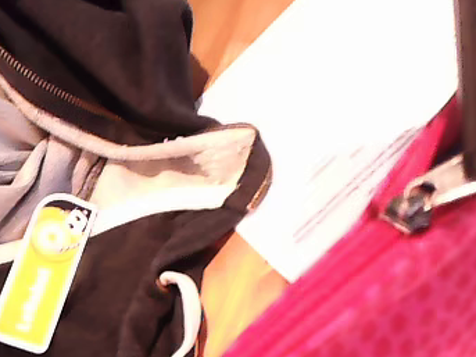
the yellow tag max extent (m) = 0.10
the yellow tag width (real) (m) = 0.04
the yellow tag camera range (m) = 0.37
